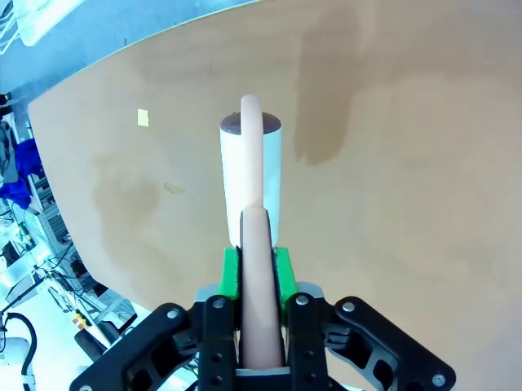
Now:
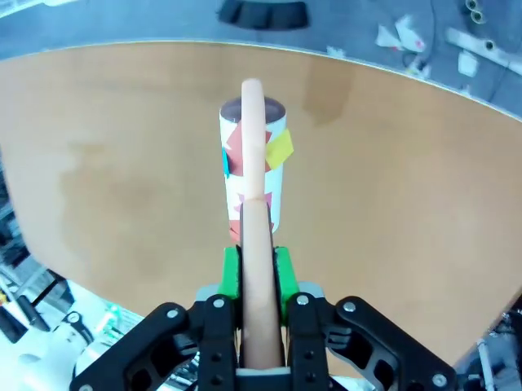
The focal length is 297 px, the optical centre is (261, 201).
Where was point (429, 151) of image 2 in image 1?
[417, 68]
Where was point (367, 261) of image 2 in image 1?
[383, 240]
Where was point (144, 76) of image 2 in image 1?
[127, 80]
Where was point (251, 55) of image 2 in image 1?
[197, 28]
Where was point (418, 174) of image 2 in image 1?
[414, 104]
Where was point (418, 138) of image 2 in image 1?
[396, 55]
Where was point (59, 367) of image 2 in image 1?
hidden
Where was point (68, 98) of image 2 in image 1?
[82, 117]
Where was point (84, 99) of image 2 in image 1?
[93, 115]
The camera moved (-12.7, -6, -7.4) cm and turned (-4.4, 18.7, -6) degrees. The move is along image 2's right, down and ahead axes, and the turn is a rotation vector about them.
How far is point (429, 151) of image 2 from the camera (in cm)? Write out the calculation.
Same point in image 1: (417, 68)
Lens distortion: too large to triangulate
Estimated depth ≈ 30.8 cm
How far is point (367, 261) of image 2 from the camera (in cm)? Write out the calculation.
Same point in image 1: (383, 240)
Lens distortion: too large to triangulate
Estimated depth ≈ 40.0 cm
